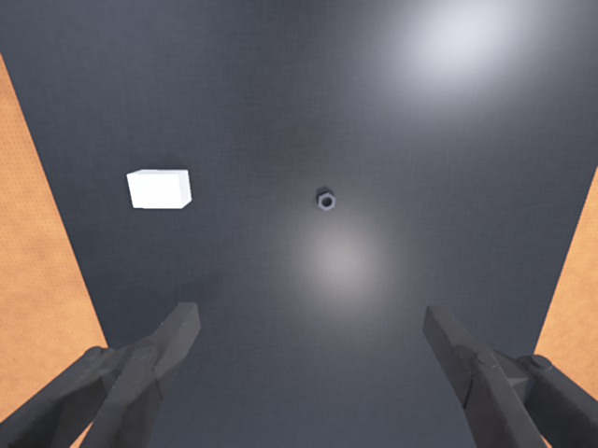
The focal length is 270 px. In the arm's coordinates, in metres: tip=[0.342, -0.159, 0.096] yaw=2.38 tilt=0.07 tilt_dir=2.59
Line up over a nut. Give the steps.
Nut: at (328, 205)
Going straight down, the gripper lands at: (298, 199)
Offset right in the picture ≈ 0.029 m
Offset up in the picture ≈ -0.006 m
Picture right, in the arm's axes = (cos(yaw), sin(yaw)) = (cos(2.38), sin(2.38)) = (-0.724, 0.690)
Picture up, in the arm's axes = (-sin(yaw), cos(yaw)) = (-0.690, -0.724)
Move = offset right × picture right + offset up × picture up = 0.029 × (-0.724, 0.690) + (-0.006) × (-0.690, -0.724) = (-0.017, 0.024) m
Goal = tip + move = (0.342, -0.159) + (-0.017, 0.024) = (0.325, -0.135) m
Length of the move = √((-0.017)² + 0.024²) = 0.029 m
Lined up to begin with (within 0.02 m)? 0.029 ≥ 0.02, so no
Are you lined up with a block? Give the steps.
Block: at (160, 188)
Going straight down, the gripper lands at: (298, 199)
Offset right in the picture ≈ -0.122 m
Offset up in the picture ≈ 0.019 m
Picture right, in the arm's axes = (cos(yaw), sin(yaw)) = (cos(2.38), sin(2.38)) = (-0.724, 0.690)
Picture up, in the arm's axes = (-sin(yaw), cos(yaw)) = (-0.690, -0.724)
Move = offset right × picture right + offset up × picture up = -0.122 × (-0.724, 0.690) + 0.019 × (-0.690, -0.724) = (0.075, -0.098) m
Goal = tip + move = (0.342, -0.159) + (0.075, -0.098) = (0.417, -0.257) m
Length of the move = √(0.075² + (-0.098)²) = 0.123 m
Lined up (within 0.02 m)? 0.123 ≥ 0.02, so no
